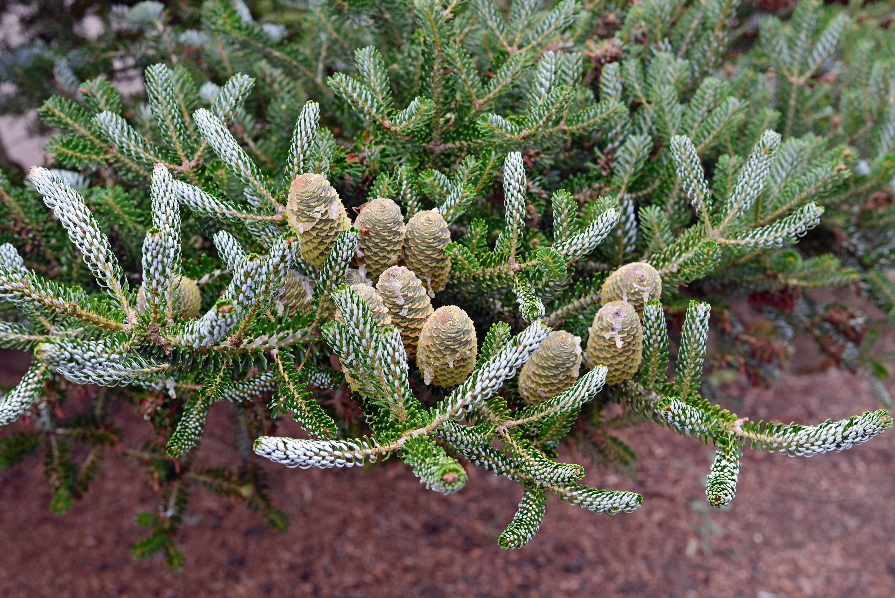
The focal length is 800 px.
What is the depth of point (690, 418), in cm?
47.9
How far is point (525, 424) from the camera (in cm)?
48.6
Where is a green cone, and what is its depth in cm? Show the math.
Location: (315, 216)
Endpoints: (310, 173), (321, 264)
Span in pixels = √((321 − 310)² + (264 − 173)²) = 92 px
Actual span ≈ 5.4 cm
Depth = focal length × actual span / span in pixels = 800 × 5.4 / 92 = 47.0 cm
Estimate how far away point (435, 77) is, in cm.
57.2
